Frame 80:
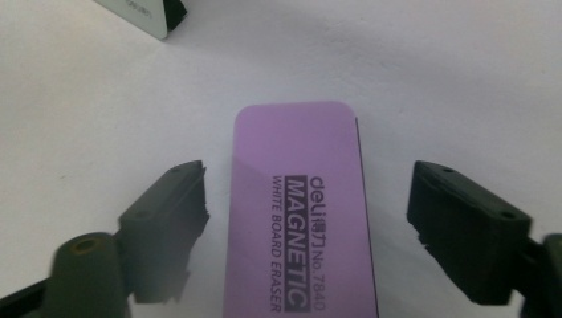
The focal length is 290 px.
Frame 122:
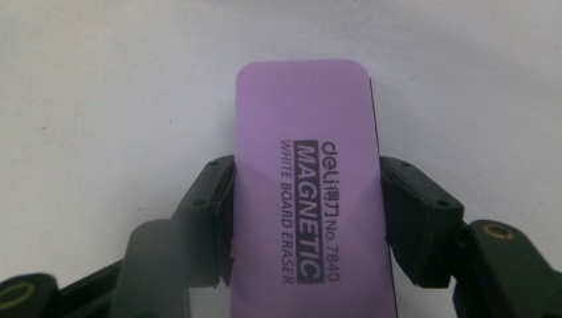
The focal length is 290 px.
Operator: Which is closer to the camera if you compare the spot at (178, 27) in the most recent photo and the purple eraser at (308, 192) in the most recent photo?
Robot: The purple eraser at (308, 192) in the most recent photo
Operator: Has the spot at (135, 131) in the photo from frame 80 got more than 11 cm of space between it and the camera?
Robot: Yes
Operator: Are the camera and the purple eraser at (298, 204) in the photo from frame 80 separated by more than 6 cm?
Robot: Yes
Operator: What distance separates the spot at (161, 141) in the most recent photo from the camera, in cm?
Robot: Roughly 13.3 cm
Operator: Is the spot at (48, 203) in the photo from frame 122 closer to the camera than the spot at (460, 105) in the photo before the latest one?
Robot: Yes
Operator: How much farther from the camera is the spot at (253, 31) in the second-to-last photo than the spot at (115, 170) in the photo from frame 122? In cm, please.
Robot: 4.4 cm
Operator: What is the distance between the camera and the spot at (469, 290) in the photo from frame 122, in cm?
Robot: Roughly 6.2 cm
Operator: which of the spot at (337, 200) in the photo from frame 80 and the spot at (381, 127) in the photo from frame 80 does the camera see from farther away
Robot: The spot at (381, 127) in the photo from frame 80
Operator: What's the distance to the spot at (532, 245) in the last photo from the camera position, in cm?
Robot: Roughly 5.8 cm
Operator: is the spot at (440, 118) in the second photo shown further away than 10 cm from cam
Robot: Yes
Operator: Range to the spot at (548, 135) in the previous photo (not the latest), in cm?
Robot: Roughly 13.8 cm
